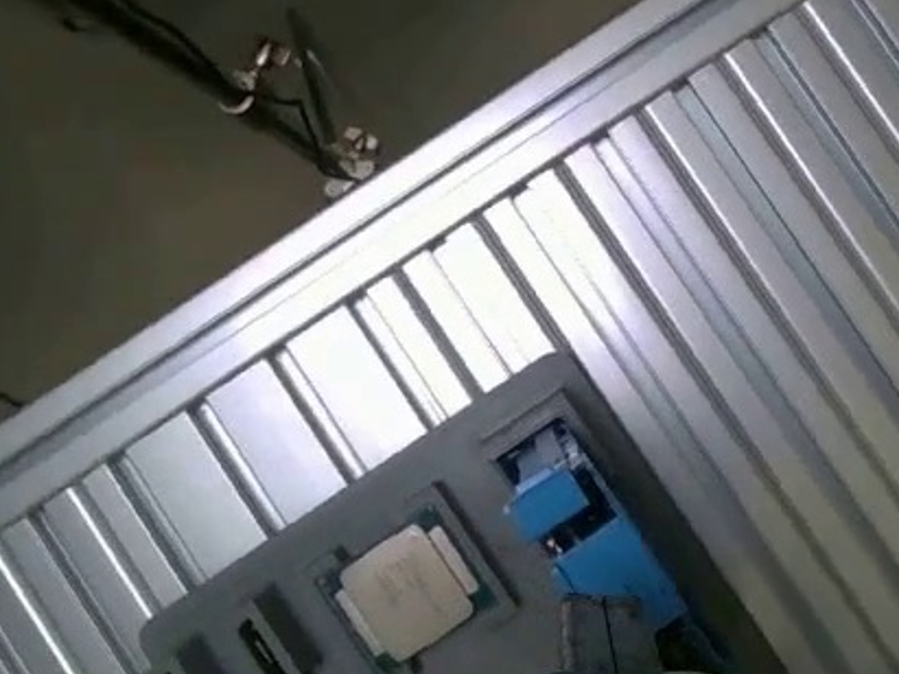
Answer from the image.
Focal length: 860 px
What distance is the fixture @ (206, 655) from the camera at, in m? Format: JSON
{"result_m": 0.331}
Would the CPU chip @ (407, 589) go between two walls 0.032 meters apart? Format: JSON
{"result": false}
